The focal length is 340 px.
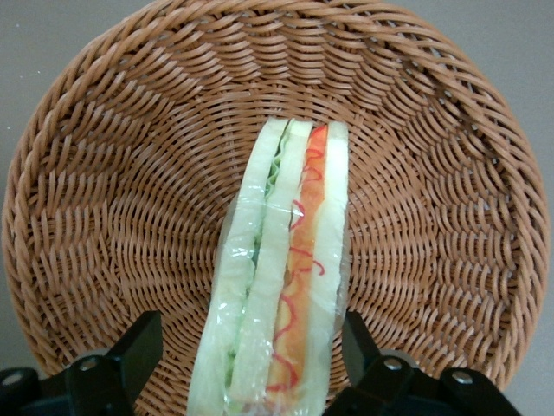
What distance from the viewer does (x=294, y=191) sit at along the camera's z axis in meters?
0.154

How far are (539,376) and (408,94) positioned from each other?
0.232m

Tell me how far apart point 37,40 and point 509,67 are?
11.85 inches

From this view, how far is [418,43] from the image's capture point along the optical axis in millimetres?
153

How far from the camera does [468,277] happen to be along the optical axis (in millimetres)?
200

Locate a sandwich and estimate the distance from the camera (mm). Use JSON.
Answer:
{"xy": [251, 351], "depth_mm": 118}

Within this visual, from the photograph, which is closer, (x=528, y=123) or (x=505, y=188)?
(x=505, y=188)

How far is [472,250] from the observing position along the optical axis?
0.195 meters

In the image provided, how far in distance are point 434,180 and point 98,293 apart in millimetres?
230

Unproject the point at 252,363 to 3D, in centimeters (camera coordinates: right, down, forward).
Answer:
(-0.9, 5.2, 11.6)

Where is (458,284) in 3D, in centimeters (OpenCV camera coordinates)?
(11.0, 4.4, 20.6)

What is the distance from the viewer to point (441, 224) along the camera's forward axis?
0.211 meters

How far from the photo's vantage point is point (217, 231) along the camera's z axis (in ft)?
0.722

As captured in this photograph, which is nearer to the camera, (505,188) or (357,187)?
(505,188)

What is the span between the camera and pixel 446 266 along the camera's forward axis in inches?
8.38

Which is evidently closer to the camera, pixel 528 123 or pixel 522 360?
pixel 522 360

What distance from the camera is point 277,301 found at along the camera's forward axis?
0.422 ft

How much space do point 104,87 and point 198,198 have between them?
81 mm
